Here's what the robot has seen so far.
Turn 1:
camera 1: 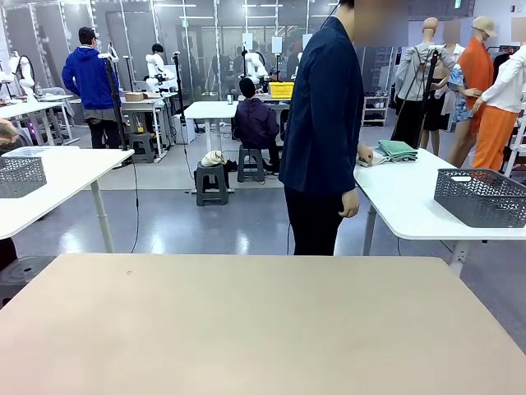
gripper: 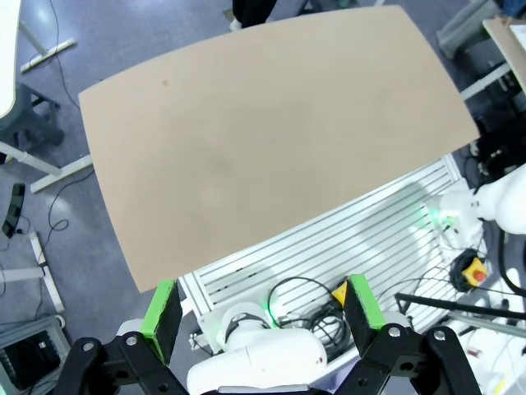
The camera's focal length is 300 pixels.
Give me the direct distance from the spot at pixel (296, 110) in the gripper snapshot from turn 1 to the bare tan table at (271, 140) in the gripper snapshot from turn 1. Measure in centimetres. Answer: 11.4 cm
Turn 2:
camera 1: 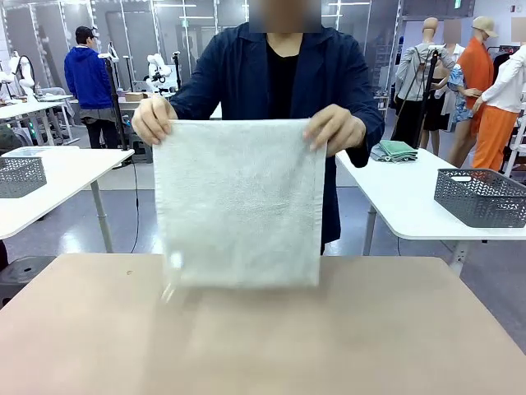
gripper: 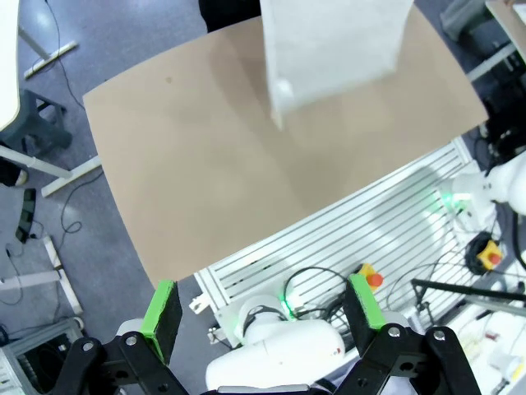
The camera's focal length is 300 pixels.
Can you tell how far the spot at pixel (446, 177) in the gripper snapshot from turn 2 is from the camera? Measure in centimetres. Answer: 91.0 cm
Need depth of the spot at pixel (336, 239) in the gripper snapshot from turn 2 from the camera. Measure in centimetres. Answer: 86.7 cm
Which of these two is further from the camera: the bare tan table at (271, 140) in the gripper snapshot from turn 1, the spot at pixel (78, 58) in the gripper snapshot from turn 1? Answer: The spot at pixel (78, 58) in the gripper snapshot from turn 1
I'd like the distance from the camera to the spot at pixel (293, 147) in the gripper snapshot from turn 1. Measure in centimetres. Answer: 76.4 cm
